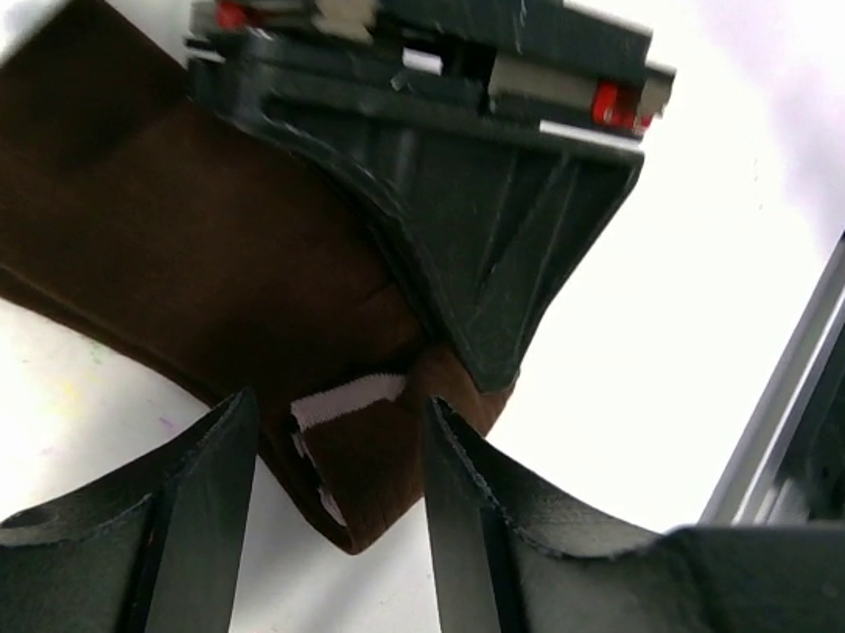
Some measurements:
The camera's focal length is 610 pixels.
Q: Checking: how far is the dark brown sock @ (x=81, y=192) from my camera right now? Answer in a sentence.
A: The estimated depth of the dark brown sock @ (x=81, y=192) from the camera is 16.7 cm.
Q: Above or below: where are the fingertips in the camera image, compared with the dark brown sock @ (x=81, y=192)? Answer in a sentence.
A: In the camera image, the fingertips are below the dark brown sock @ (x=81, y=192).
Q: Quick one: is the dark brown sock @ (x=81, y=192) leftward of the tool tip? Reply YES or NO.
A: YES.
